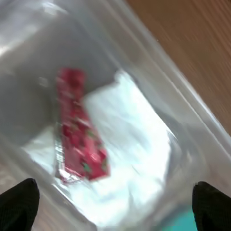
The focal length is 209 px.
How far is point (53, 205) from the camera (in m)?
0.27
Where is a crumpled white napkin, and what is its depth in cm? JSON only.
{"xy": [126, 138], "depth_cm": 24.9}
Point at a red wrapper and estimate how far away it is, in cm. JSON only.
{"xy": [79, 131], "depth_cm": 23.9}
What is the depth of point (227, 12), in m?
0.29
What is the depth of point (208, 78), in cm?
29.4
